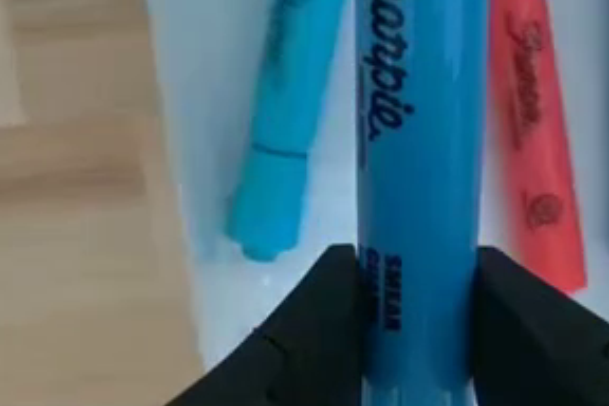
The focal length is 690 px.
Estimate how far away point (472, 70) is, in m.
0.085
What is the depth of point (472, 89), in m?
0.085
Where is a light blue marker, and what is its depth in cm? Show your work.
Pixel: (288, 53)
Edges: (270, 13), (339, 26)
Span in pixels = sqrt((339 - 270)^2 + (26 - 13)^2) = 70 px
Actual span: about 1.6 cm
Distance = focal length * actual span / span in pixels = 690 * 1.6 / 70 = 15.8 cm
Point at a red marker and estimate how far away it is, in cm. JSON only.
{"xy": [533, 96], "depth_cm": 16.9}
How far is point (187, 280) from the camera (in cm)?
18.7
